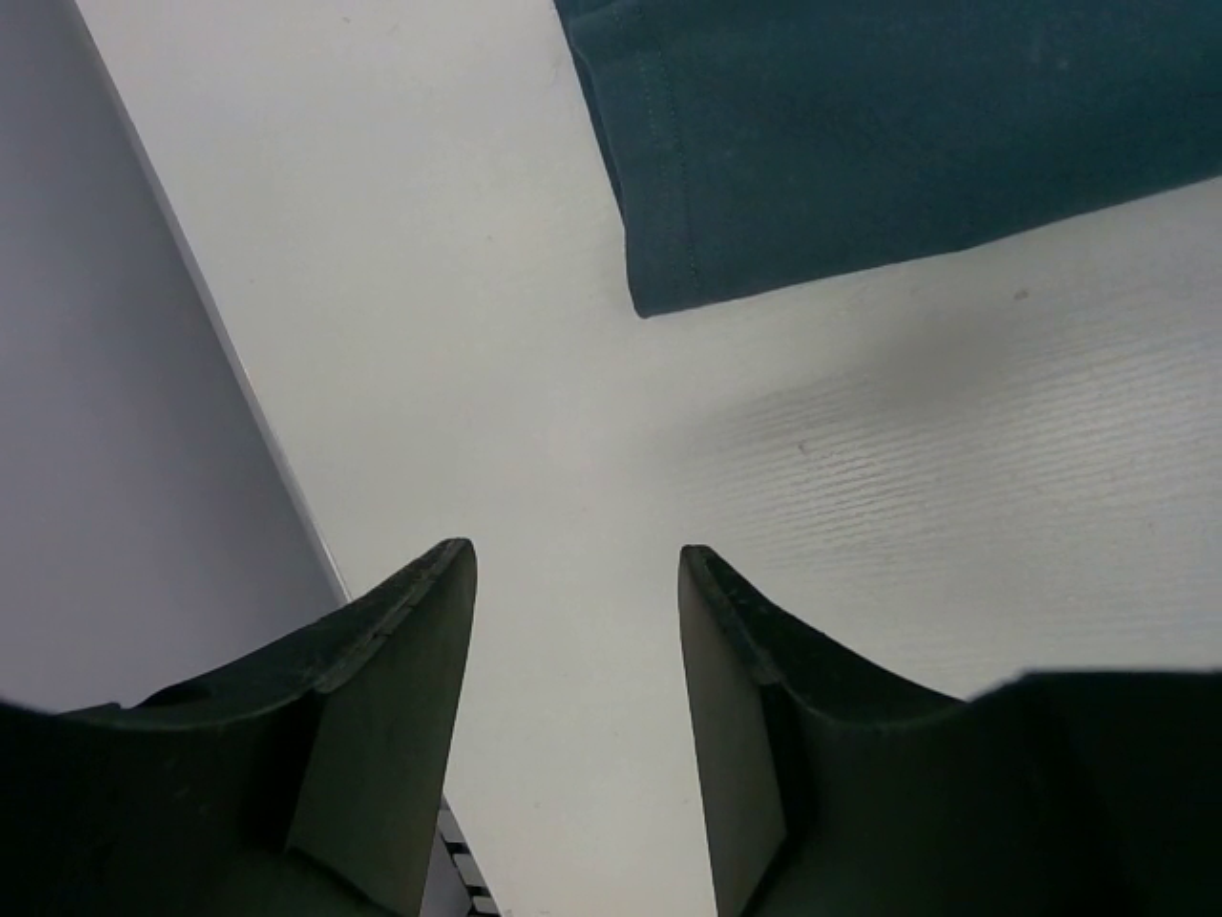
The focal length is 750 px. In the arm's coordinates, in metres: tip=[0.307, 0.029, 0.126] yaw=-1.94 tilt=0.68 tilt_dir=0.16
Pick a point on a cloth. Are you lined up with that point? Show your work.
Cloth: pixel (791, 142)
Where the gripper would land if it went straight down: (716, 427)
Error right in the picture ≈ 0.020 m
Error up in the picture ≈ 0.086 m
Picture right, in the arm's axes = (cos(yaw), sin(yaw)) = (cos(-1.94), sin(-1.94)) = (-0.361, -0.933)
Picture up, in the arm's axes = (-sin(yaw), cos(yaw)) = (0.933, -0.361)
Move = error right × picture right + error up × picture up = 0.020 × (-0.361, -0.933) + 0.086 × (0.933, -0.361) = (0.073, -0.050) m
Target = tip + move = (0.307, 0.029) + (0.073, -0.050) = (0.380, -0.021) m
Distance to move = √(0.073² + (-0.050)²) = 0.088 m
Lined up (within 0.02 m)? 0.088 ≥ 0.02, so no
